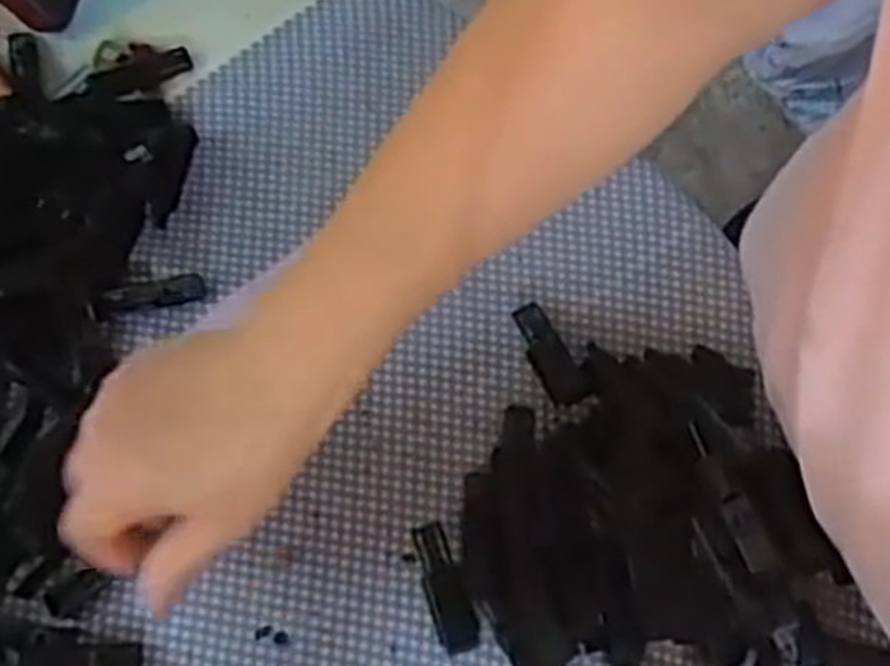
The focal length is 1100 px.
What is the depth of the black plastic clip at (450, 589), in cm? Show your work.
Edges: (425, 524), (466, 653)
Real span ≈ 5.6 cm
Span in pixels = √((466 − 425)² + (653 − 524)²) = 135 px
Distance = focal length × real span / span in pixels = 1100 × 5.6 / 135 = 45.6 cm
